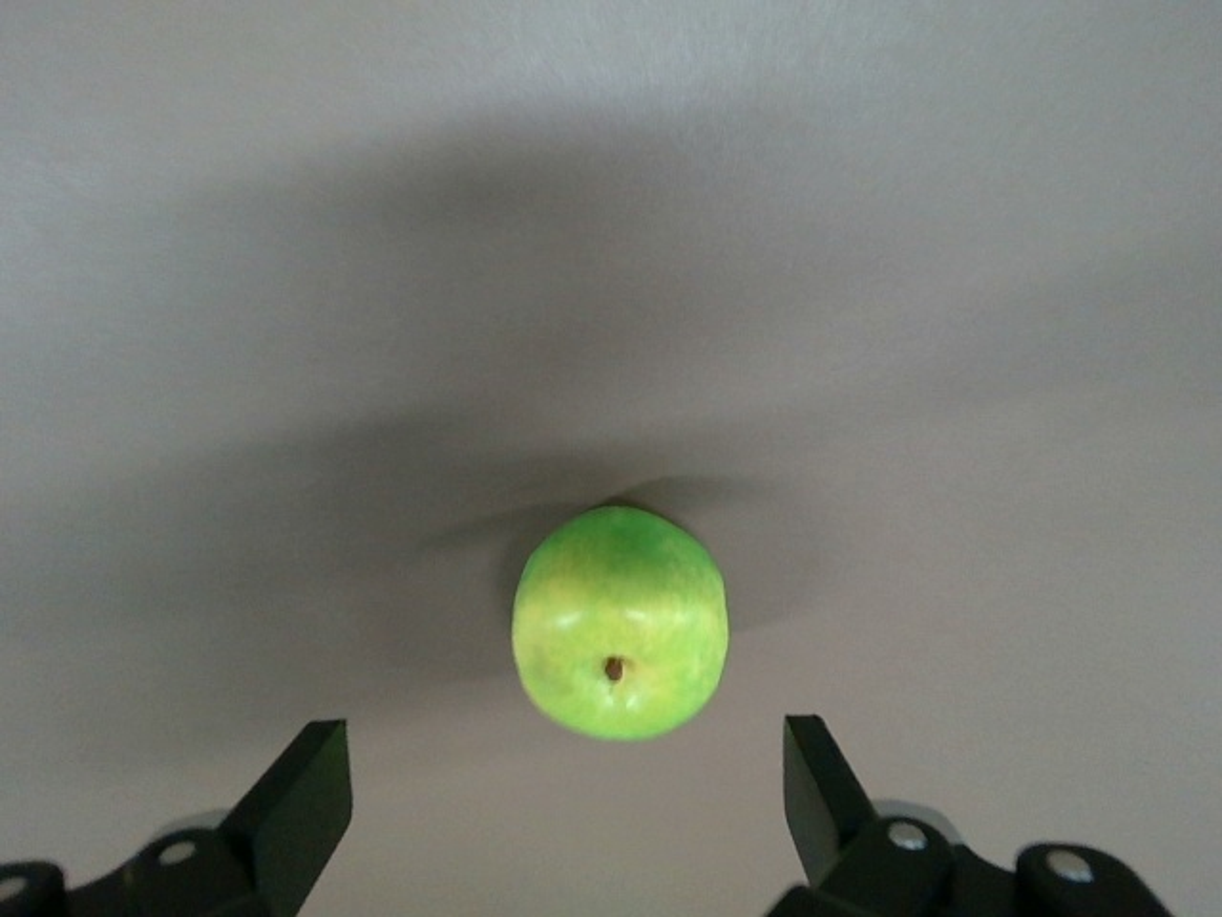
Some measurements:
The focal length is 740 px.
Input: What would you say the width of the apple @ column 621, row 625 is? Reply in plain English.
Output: Around 8 cm across.
